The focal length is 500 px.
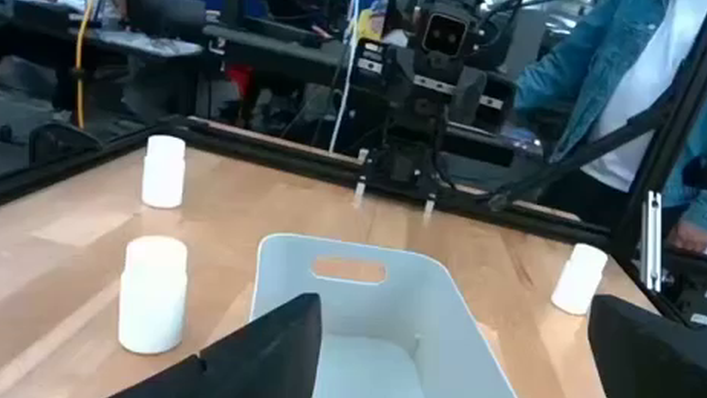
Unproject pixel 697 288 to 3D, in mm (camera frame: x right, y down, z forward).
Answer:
(515, 133, 690)

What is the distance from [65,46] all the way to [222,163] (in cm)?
207.5

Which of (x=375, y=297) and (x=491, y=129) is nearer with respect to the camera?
(x=375, y=297)

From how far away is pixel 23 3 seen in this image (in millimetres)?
2121

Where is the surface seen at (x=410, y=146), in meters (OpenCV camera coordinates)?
(0.087, -0.078, 0.743)

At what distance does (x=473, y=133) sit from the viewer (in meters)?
1.085

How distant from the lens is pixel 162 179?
55.2 centimetres

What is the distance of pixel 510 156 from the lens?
1.099 metres

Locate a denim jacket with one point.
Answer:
[617,37]

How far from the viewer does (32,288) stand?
37.6cm

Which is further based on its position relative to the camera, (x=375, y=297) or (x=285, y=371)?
(x=375, y=297)

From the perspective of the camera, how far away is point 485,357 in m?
0.279

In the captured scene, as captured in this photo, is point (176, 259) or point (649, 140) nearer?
point (176, 259)

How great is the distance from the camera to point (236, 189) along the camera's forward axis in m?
0.658

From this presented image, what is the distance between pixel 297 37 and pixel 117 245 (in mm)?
823

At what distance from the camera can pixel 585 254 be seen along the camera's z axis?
531mm

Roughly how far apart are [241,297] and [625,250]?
59.6 cm

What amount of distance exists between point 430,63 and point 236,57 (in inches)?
24.97
